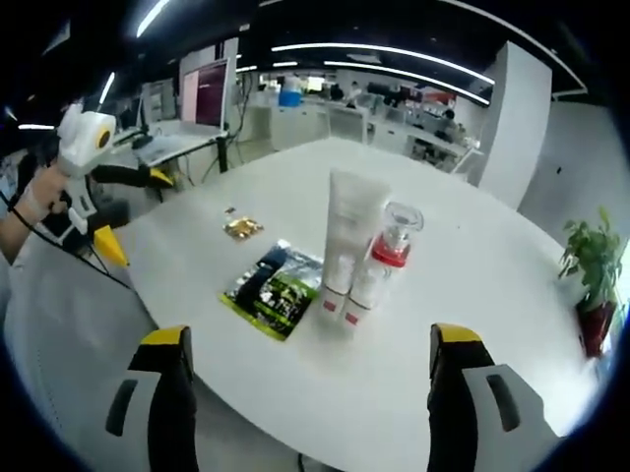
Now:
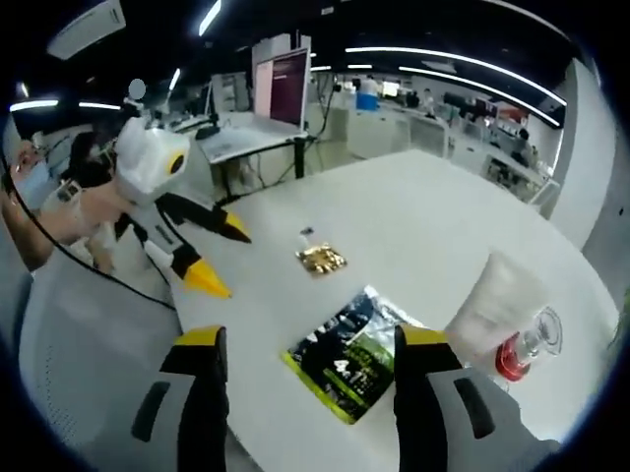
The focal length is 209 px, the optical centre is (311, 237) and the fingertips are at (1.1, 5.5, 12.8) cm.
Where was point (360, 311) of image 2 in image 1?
[276, 257]
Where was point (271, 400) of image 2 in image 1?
[216, 333]
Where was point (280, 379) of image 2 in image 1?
[219, 314]
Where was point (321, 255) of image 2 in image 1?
[242, 225]
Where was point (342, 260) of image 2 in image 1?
[259, 226]
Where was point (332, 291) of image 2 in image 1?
[252, 248]
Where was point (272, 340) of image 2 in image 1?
[208, 287]
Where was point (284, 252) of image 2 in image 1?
[211, 227]
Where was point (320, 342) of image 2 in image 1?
[247, 283]
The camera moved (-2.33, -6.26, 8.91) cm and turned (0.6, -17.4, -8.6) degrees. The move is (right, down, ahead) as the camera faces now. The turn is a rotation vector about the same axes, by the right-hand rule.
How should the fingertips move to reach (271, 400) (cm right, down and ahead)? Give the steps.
Same point in image 1: (216, 333)
Lens distortion: too large to triangulate
Estimated depth ≈ 17.3 cm
Right of the camera ≈ -4.4 cm
Down from the camera ≈ 17.9 cm
Offset = (right, down, depth) - fingertips = (-4.4, 17.9, 17.3) - (1.1, 5.5, 12.8) = (-5.5, 12.4, 4.5) cm
If I closed now, would that point be between the fingertips? no
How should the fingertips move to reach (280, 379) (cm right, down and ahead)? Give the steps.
Same point in image 1: (219, 314)
Lens distortion: too large to triangulate
Estimated depth ≈ 19.5 cm
Right of the camera ≈ -3.6 cm
Down from the camera ≈ 16.1 cm
Offset = (right, down, depth) - fingertips = (-3.6, 16.1, 19.5) - (1.1, 5.5, 12.8) = (-4.7, 10.6, 6.7) cm
If I closed now, would that point be between the fingertips? no
